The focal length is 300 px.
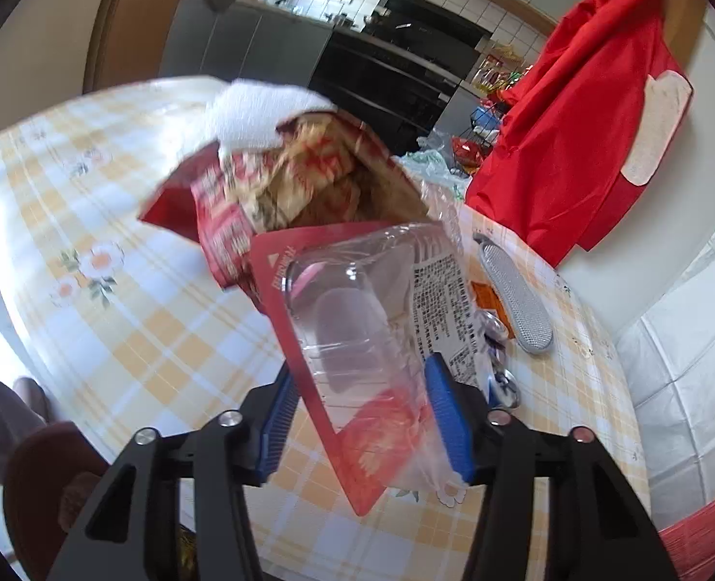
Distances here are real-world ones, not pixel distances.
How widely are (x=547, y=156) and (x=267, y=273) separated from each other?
545 millimetres

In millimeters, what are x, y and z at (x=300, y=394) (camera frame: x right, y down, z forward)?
(-21, 38, 105)

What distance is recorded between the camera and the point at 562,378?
307 mm

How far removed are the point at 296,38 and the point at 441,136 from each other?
1.29m

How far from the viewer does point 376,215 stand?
0.588ft

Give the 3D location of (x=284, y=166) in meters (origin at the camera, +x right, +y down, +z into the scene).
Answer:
(-0.037, -0.062, 0.138)

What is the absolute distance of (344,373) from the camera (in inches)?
4.25

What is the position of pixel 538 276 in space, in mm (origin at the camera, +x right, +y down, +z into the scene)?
(340, -25, 487)

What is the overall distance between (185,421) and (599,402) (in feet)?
1.62

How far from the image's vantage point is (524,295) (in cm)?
33.7

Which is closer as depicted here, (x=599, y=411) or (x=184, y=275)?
(x=184, y=275)

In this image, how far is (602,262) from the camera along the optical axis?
19.18 inches

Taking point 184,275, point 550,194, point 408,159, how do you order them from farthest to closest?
point 408,159
point 550,194
point 184,275

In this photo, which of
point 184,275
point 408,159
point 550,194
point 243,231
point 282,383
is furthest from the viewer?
point 408,159

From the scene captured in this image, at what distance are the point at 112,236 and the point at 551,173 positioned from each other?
2.076 feet

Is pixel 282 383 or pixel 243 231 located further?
pixel 243 231

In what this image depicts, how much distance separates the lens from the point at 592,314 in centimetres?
53.0

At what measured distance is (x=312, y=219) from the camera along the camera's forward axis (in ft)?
0.47

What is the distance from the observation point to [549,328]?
0.33 meters

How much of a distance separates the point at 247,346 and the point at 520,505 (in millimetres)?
171

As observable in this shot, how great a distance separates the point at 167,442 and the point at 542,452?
10.7 centimetres

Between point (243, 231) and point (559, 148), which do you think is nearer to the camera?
point (243, 231)

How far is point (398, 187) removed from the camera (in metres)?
0.18
